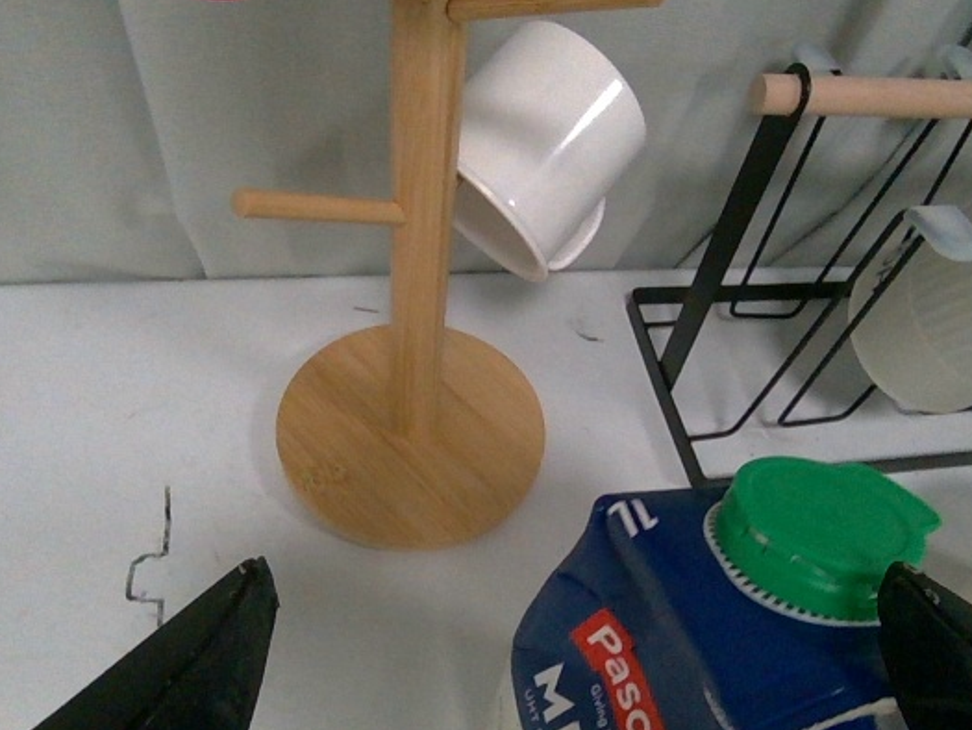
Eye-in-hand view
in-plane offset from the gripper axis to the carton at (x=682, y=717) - right: 23 mm and down: 39 mm
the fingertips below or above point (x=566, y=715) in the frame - above
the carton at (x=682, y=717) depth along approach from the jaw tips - 6 mm
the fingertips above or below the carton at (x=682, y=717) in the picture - above
